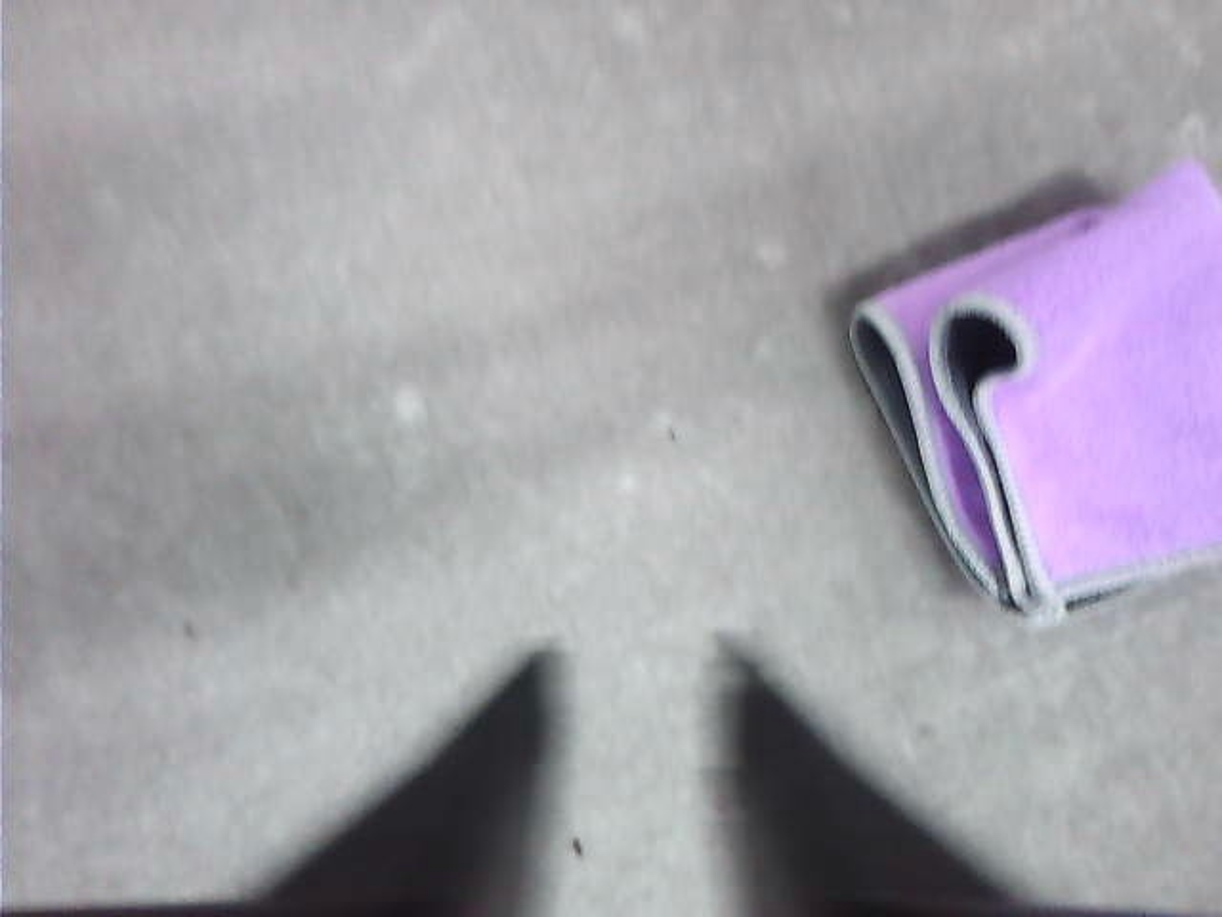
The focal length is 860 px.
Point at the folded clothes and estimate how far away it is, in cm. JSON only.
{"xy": [1070, 430], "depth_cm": 28.5}
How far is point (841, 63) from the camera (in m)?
0.304
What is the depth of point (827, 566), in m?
0.279
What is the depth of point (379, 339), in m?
0.262
